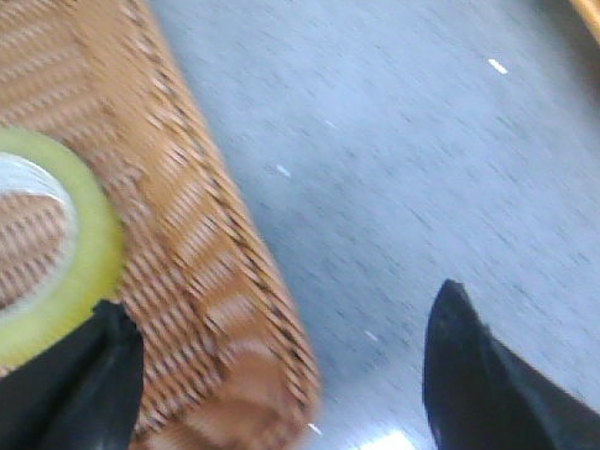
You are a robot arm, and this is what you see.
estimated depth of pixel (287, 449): 10.1 inches.
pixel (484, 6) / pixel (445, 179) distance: 5.0 inches.
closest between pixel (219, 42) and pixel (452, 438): Pixel (452, 438).
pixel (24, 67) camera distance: 14.1 inches.
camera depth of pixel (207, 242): 11.8 inches.
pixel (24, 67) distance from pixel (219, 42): 4.6 inches.
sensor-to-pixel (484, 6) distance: 15.9 inches.
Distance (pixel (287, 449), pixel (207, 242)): 4.1 inches.
